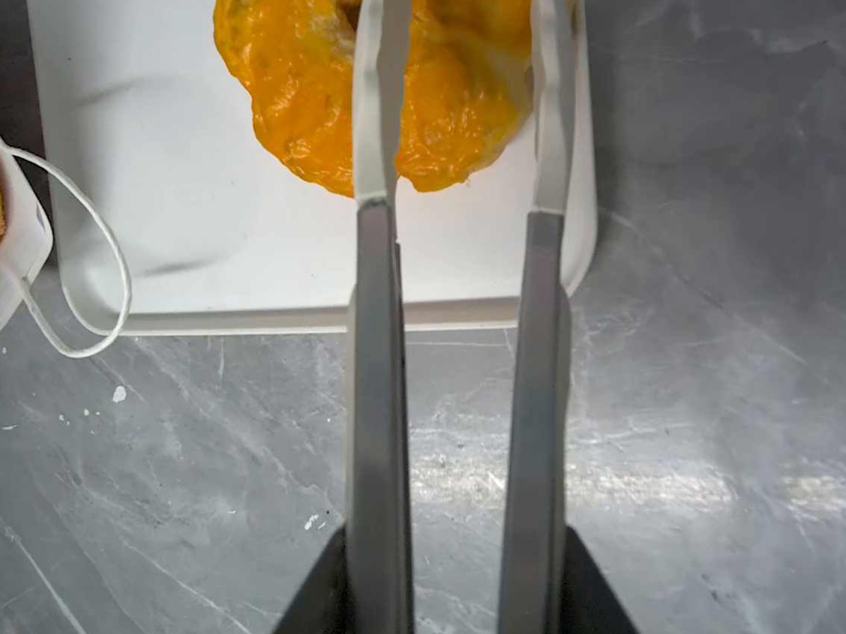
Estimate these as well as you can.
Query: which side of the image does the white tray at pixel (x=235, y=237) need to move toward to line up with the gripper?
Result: Right.
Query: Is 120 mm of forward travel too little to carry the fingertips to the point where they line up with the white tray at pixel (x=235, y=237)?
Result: Yes.
